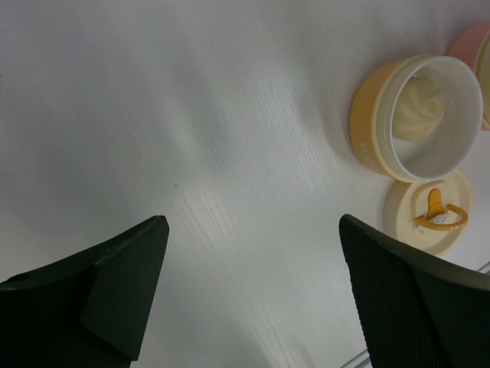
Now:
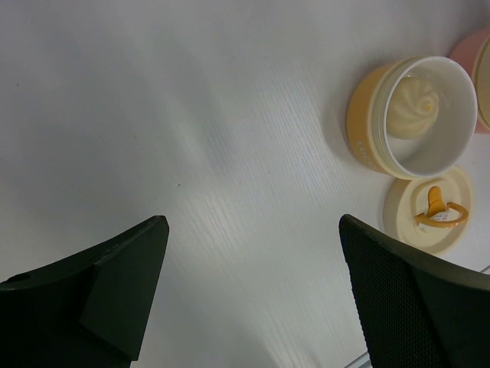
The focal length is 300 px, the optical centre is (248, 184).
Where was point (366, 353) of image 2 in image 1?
[362, 354]
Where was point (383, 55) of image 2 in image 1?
[389, 53]
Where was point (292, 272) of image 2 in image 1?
[289, 274]
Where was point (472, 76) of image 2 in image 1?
[479, 77]
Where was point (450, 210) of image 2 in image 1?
[449, 212]
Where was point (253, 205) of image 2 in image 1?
[252, 207]
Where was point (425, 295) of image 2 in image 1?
on the gripper
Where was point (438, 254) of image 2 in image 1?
[437, 254]
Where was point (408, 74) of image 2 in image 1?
[415, 74]
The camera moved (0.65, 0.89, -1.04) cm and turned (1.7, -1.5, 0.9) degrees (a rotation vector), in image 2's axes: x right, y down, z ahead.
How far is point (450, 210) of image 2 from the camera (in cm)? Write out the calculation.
In image 1: (449, 212)
Lens distortion: small
Corrected for the turn = (449, 212) rotated by (-1.7, 1.5, -0.9) degrees = (462, 218)
Shift in x = 462 - 450 = 12 px
Pixels from centre = 462 - 248 = 214 px
Depth = (focal length * move right - pixels from centre * move ahead) / shift = (300 * 0.65 - 214 * (-1.04)) / 12 = (195 - (-222.56)) / 12 = 417.56 / 12 = 34.8 cm
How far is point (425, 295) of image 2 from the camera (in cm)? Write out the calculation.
In image 1: it moves with the camera, so can't triangulate
Depth: about 7.5 cm
